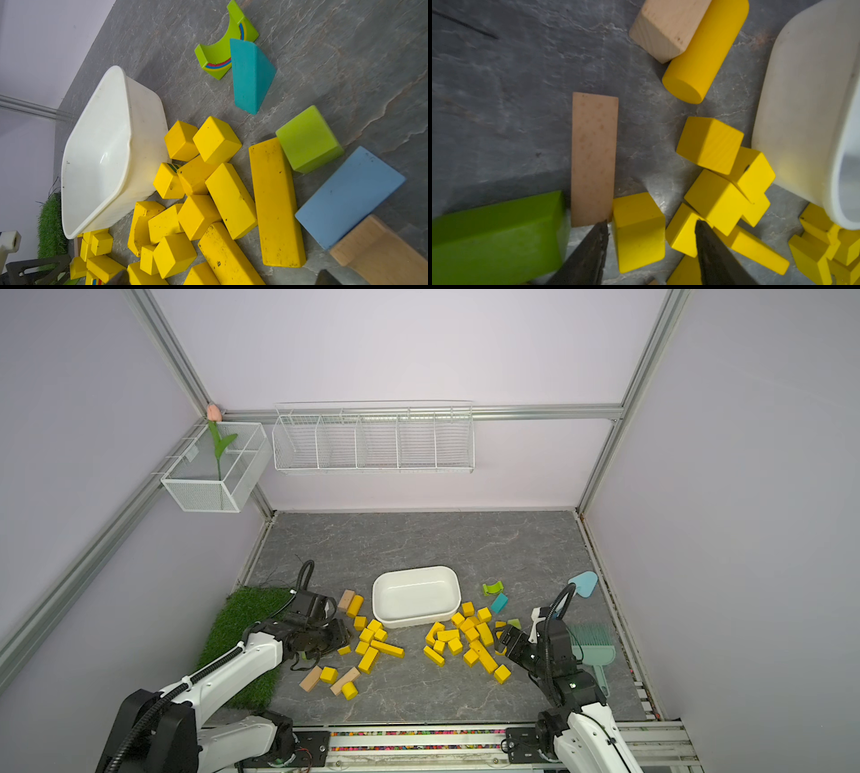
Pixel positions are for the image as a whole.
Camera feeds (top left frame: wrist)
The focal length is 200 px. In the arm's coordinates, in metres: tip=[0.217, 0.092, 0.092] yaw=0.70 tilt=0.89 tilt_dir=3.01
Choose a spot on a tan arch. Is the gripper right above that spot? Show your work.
Tan arch: pixel (410, 283)
Going straight down, the gripper lands at: (281, 254)
Offset right in the image ~ 0.070 m
Offset up in the image ~ -0.004 m
Image right, in the arm's axes = (cos(yaw), sin(yaw)) = (cos(0.70), sin(0.70)) = (0.765, 0.644)
Image up, in the arm's axes = (-sin(yaw), cos(yaw)) = (-0.644, 0.765)
Move = offset right * image right + offset up * image up = 0.070 * (0.765, 0.644) + (-0.004) * (-0.644, 0.765) = (0.056, 0.042) m
Goal = tip + move = (0.217, 0.092) + (0.056, 0.042) = (0.273, 0.134) m
Length of the move = sqrt(0.056**2 + 0.042**2) = 0.070 m
Lined up (within 0.02 m)? 0.070 >= 0.02, so no
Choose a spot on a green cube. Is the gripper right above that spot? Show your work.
Green cube: pixel (307, 139)
Going straight down, the gripper lands at: (281, 254)
Offset right in the image ~ 0.027 m
Offset up in the image ~ 0.073 m
Image right, in the arm's axes = (cos(yaw), sin(yaw)) = (cos(0.70), sin(0.70)) = (0.765, 0.644)
Image up, in the arm's axes = (-sin(yaw), cos(yaw)) = (-0.644, 0.765)
Move = offset right * image right + offset up * image up = 0.027 * (0.765, 0.644) + 0.073 * (-0.644, 0.765) = (-0.026, 0.073) m
Goal = tip + move = (0.217, 0.092) + (-0.026, 0.073) = (0.191, 0.165) m
Length of the move = sqrt((-0.026)**2 + 0.073**2) = 0.077 m
Lined up (within 0.02 m)? 0.077 >= 0.02, so no
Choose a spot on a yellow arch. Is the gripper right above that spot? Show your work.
Yellow arch: pixel (138, 227)
Going straight down, the gripper lands at: (281, 254)
Offset right in the image ~ -0.186 m
Offset up in the image ~ 0.005 m
Image right, in the arm's axes = (cos(yaw), sin(yaw)) = (cos(0.70), sin(0.70)) = (0.765, 0.644)
Image up, in the arm's axes = (-sin(yaw), cos(yaw)) = (-0.644, 0.765)
Move = offset right * image right + offset up * image up = -0.186 * (0.765, 0.644) + 0.005 * (-0.644, 0.765) = (-0.146, -0.116) m
Goal = tip + move = (0.217, 0.092) + (-0.146, -0.116) = (0.071, -0.024) m
Length of the move = sqrt((-0.146)**2 + (-0.116)**2) = 0.186 m
Lined up (within 0.02 m)? 0.186 >= 0.02, so no
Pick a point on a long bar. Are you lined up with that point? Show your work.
Long bar: pixel (240, 283)
Going straight down, the gripper lands at: (281, 254)
Offset right in the image ~ -0.037 m
Offset up in the image ~ -0.027 m
Image right, in the arm's axes = (cos(yaw), sin(yaw)) = (cos(0.70), sin(0.70)) = (0.765, 0.644)
Image up, in the arm's axes = (-sin(yaw), cos(yaw)) = (-0.644, 0.765)
Move = offset right * image right + offset up * image up = -0.037 * (0.765, 0.644) + (-0.027) * (-0.644, 0.765) = (-0.011, -0.044) m
Goal = tip + move = (0.217, 0.092) + (-0.011, -0.044) = (0.206, 0.048) m
Length of the move = sqrt((-0.011)**2 + (-0.044)**2) = 0.045 m
Lined up (within 0.02 m)? 0.045 >= 0.02, so no
